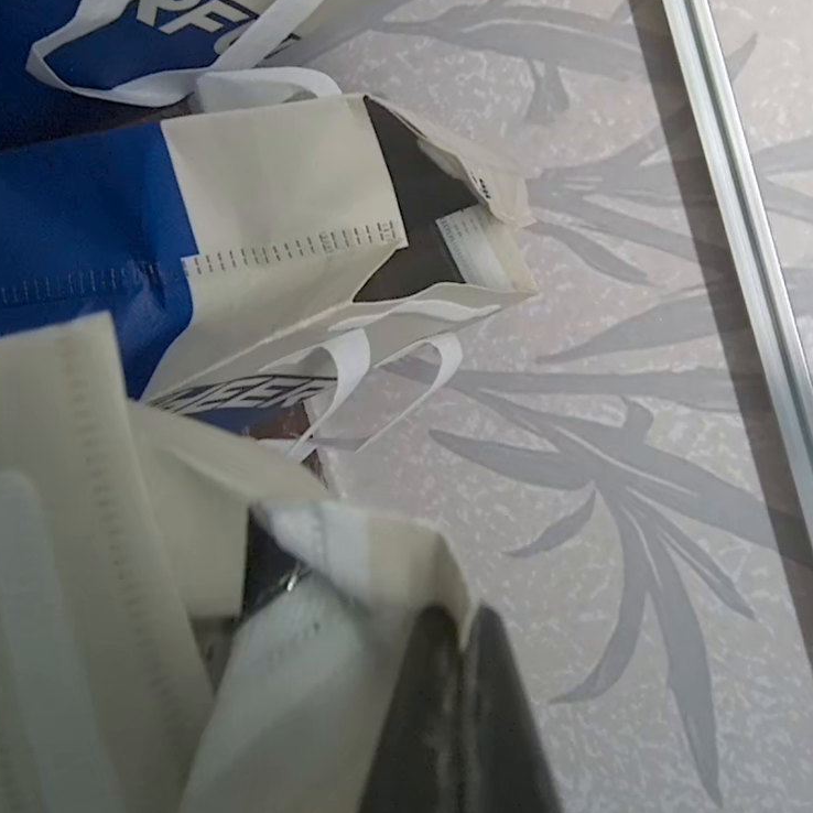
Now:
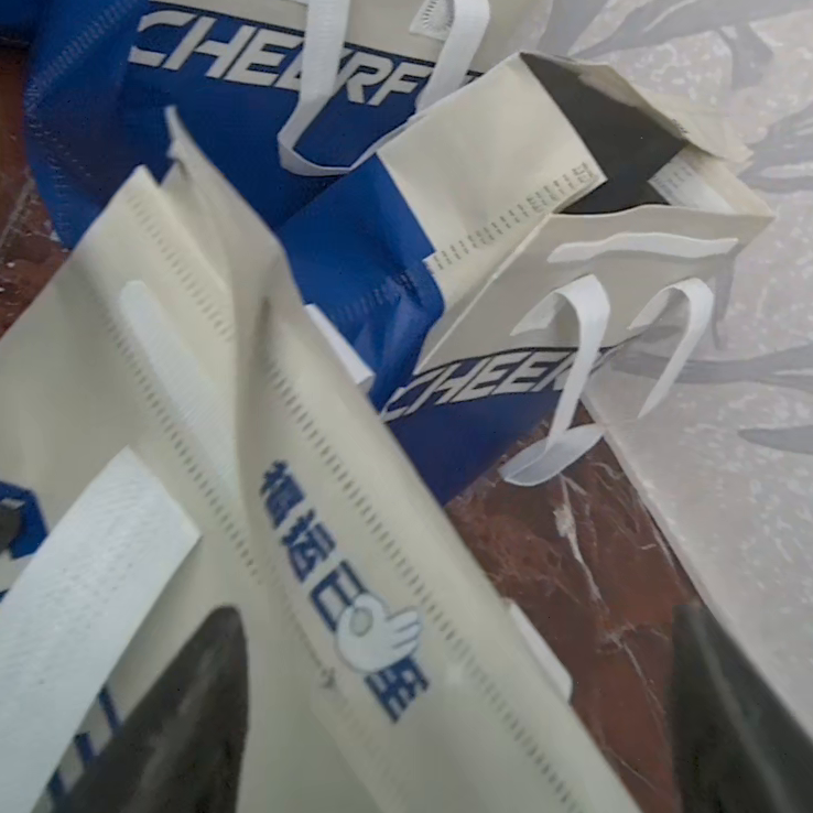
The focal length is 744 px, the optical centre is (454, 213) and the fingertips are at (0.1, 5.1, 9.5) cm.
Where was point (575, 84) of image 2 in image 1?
[411, 146]
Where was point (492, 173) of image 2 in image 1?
[292, 199]
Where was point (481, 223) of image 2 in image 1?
[262, 243]
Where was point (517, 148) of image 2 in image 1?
[327, 184]
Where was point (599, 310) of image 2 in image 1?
[360, 364]
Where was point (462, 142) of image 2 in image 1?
[267, 156]
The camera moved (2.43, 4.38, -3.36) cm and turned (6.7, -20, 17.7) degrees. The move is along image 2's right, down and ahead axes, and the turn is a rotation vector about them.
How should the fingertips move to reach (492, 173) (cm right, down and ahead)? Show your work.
In image 1: (292, 199)
Lens distortion: small
Without the rotation = (292, 199) rotated by (-6.7, 20, -17.7) degrees = (568, 295)
Disparity in y = 295 − 173 = 122 px
Pixels from centre = 295 − 213 = 82 px
Depth = (focal length × move down − pixels from centre × move ahead) ÷ disparity = (744 × 4.38 − 82 × (-3.36)) ÷ 122 = (3258.72 − (-275.52)) ÷ 122 = 3534.24 ÷ 122 = 29.0 cm
Right of the camera = (x − centre x) × depth ÷ focal length = (492 − 454) × 29.0 ÷ 744 = 1.5 cm
Down from the camera = (y − centre y) × depth ÷ focal length = (173 − 213) × 29.0 ÷ 744 = -1.6 cm
Offset = (right, down, depth) − fingertips = (1.5, -1.6, 29.0) − (0.1, 5.1, 9.5) = (1.4, -6.7, 19.5) cm
If I closed now, would that point be between the fingertips? no
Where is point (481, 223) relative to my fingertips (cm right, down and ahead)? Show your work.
In image 1: (262, 243)
Lens distortion: small
Without the rotation = (262, 243) rotated by (-6.7, 20, -17.7) degrees = (553, 345)
Disparity in y = 345 − 223 = 122 px
Pixels from centre = 345 − 213 = 132 px
Depth = (focal length × move down − pixels from centre × move ahead) ÷ disparity = (744 × 4.38 − 132 × (-3.36)) ÷ 122 = (3258.72 − (-443.52)) ÷ 122 = 3702.24 ÷ 122 = 30.3 cm
Right of the camera = (x − centre x) × depth ÷ focal length = (481 − 454) × 30.3 ÷ 744 = 1.1 cm
Down from the camera = (y − centre y) × depth ÷ focal length = (223 − 213) × 30.3 ÷ 744 = 0.4 cm
Offset = (right, down, depth) − fingertips = (1.1, 0.4, 30.3) − (0.1, 5.1, 9.5) = (1.0, -4.7, 20.8) cm
If I closed now, would that point be between the fingertips? no
